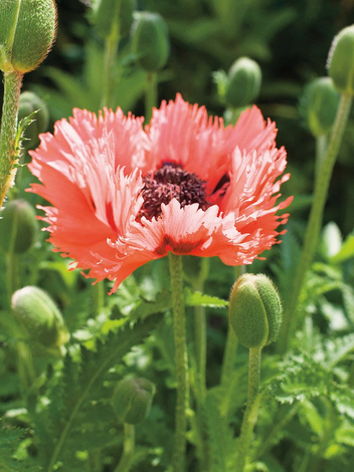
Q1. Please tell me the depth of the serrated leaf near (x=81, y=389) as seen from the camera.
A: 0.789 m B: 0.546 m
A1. B

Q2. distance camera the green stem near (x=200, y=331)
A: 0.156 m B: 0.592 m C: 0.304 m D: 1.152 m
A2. B

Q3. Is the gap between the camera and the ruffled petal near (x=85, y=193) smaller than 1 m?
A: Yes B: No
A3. A

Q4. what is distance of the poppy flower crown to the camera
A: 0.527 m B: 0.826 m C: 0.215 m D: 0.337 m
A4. A

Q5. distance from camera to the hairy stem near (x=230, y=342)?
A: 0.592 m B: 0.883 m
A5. A

